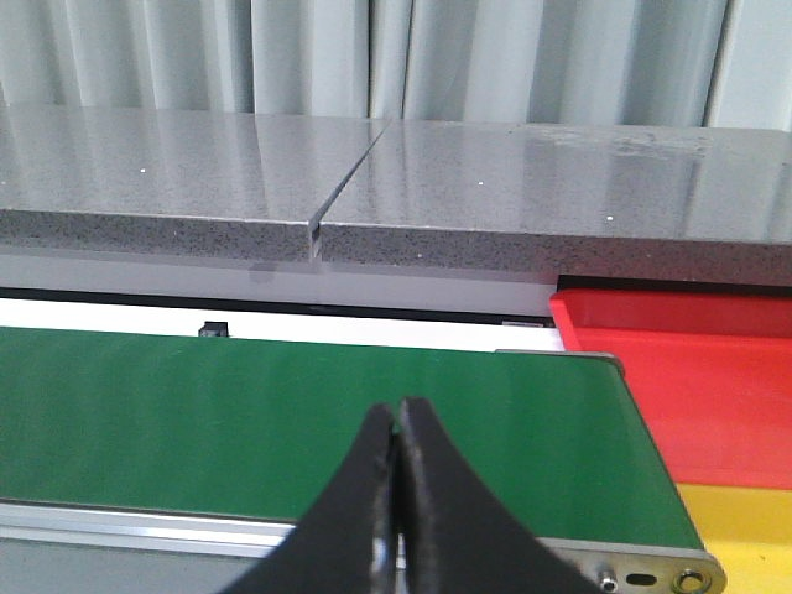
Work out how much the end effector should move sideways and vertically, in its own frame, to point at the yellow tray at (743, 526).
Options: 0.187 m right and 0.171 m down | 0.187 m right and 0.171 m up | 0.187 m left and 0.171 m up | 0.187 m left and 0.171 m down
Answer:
0.187 m right and 0.171 m down
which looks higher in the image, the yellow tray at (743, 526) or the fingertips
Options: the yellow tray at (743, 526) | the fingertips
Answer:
the fingertips
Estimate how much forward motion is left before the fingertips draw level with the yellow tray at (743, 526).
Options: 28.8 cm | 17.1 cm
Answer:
17.1 cm
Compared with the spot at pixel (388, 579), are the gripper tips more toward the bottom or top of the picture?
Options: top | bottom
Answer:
top
